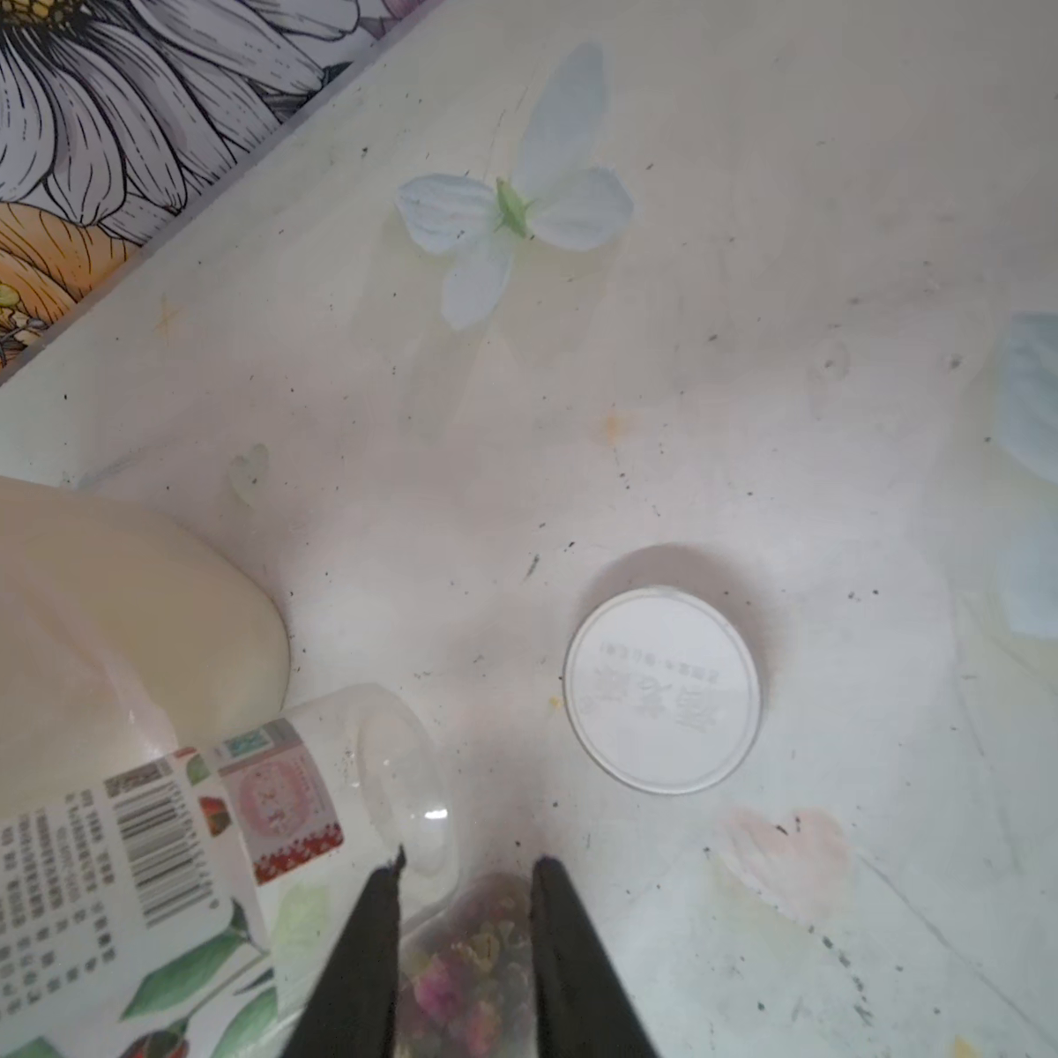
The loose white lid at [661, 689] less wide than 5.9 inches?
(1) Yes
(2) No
1
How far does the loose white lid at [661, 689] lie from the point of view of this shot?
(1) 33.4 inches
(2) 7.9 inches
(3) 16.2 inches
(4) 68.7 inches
2
